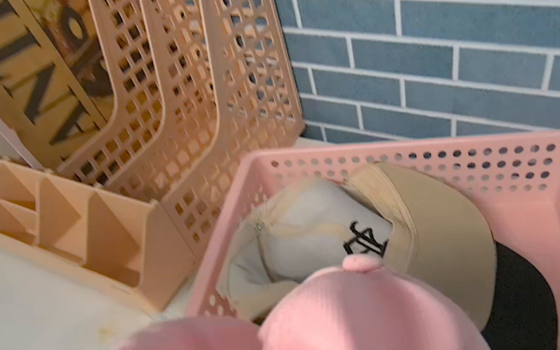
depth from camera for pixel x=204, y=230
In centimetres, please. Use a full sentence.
Pixel x=204, y=230 has a depth from the camera of 47.1 centimetres.

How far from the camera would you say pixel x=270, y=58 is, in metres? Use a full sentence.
Measured from the camera, pixel x=270, y=58 is 0.577 metres away.

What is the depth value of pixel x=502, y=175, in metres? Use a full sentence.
Pixel x=502, y=175 has a depth from the camera of 0.417 metres.

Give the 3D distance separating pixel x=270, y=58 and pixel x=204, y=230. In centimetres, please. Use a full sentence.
The straight-line distance between pixel x=270, y=58 and pixel x=204, y=230 is 22.8 centimetres.

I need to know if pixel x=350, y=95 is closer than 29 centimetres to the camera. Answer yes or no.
No

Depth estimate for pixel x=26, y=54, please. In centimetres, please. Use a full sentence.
Pixel x=26, y=54 is at a depth of 53.1 centimetres.

